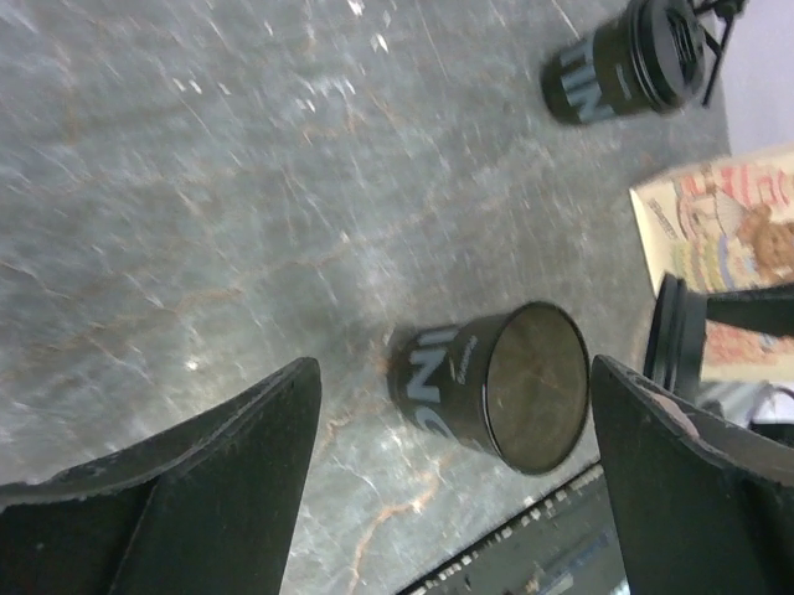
<question>From the jaws, how far left or right is the paper bag at (759, 220)? Tell me briefly.</question>
<answer>Estimate: 266 millimeters to the right.</answer>
<question>distance gripper fingertips→the black lid at (669, 30)? Tell me briefly.</question>
<answer>approx 347 millimeters</answer>
<question>What's the distance between the gripper's fingertips and the black cup at (489, 374)? Tell me briefly.</question>
<answer>Around 104 millimeters to the black cup at (489, 374).</answer>
<question>What's the remaining forward stroke to the paper bag at (759, 220)? Tell me briefly.</question>
<answer>About 267 millimeters along the axis.</answer>
